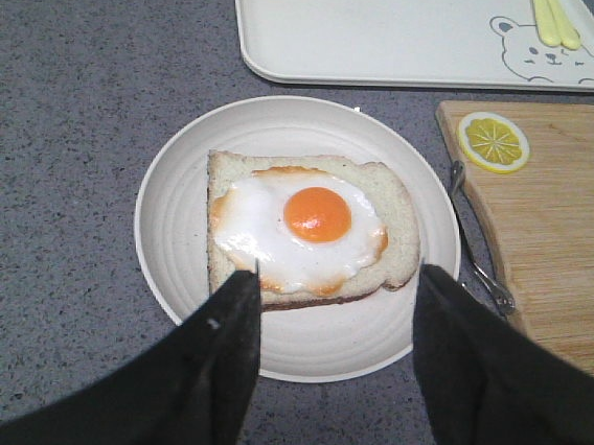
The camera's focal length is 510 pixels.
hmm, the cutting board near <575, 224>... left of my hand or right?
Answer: Right
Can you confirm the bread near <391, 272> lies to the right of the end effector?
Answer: Yes
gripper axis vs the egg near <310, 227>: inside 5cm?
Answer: No
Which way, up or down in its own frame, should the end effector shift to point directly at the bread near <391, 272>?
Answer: Down
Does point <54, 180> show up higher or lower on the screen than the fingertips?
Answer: Higher
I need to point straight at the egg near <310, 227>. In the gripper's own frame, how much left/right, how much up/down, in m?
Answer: 0.012m left; 0.062m down
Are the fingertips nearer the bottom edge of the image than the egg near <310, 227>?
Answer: Yes
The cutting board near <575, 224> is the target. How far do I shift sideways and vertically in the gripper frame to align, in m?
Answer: 0.177m right; 0.088m down
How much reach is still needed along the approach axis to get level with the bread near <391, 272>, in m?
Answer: 0.181m
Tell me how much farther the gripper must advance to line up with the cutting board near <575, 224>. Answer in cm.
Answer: 24.1cm
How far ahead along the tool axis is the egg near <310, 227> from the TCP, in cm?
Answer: 18.5cm
